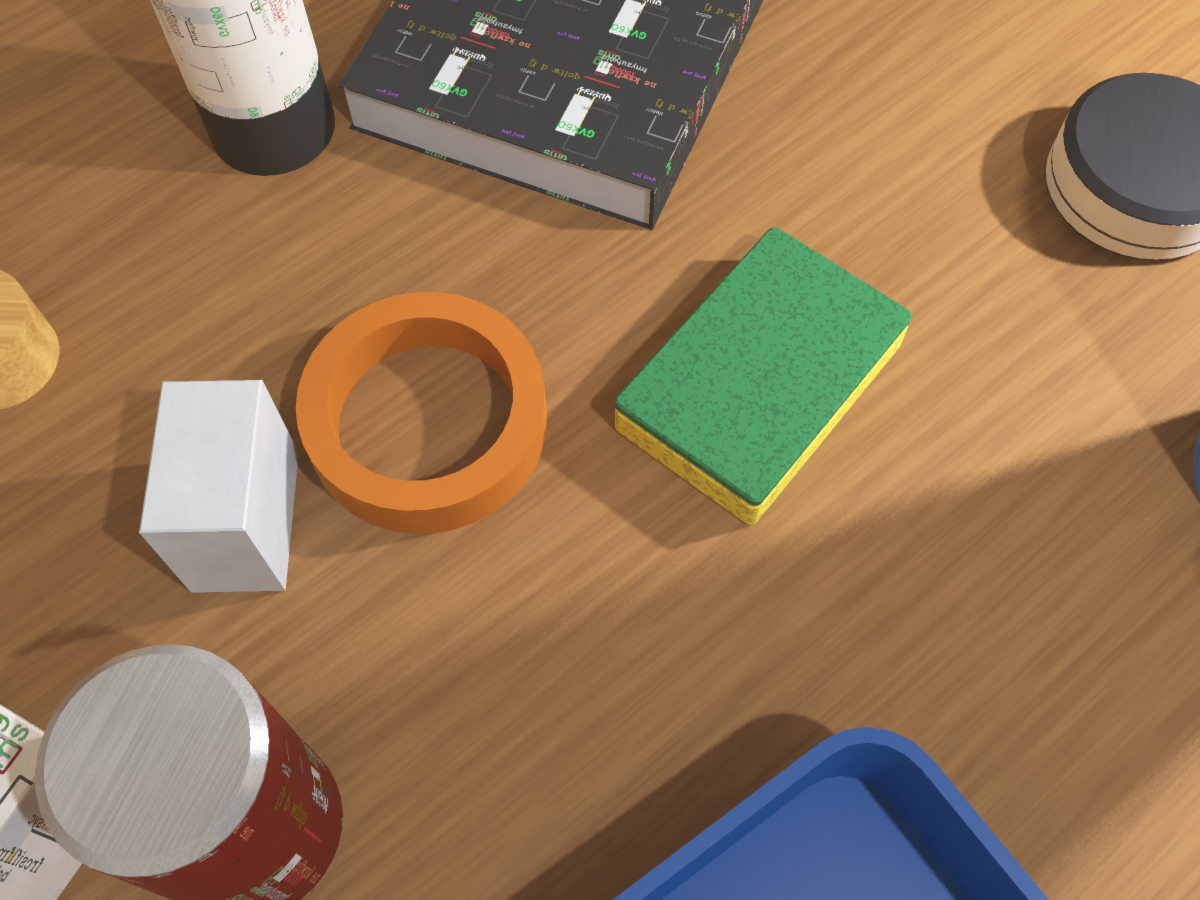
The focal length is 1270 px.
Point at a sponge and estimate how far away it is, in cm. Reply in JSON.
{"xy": [761, 373], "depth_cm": 52.3}
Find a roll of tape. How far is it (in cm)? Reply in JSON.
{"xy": [392, 337], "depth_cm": 54.6}
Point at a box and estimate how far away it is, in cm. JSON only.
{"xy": [221, 486], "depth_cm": 45.9}
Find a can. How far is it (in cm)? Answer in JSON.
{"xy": [186, 781], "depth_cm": 35.6}
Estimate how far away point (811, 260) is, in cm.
54.7
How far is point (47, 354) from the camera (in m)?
0.547
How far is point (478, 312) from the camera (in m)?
0.538
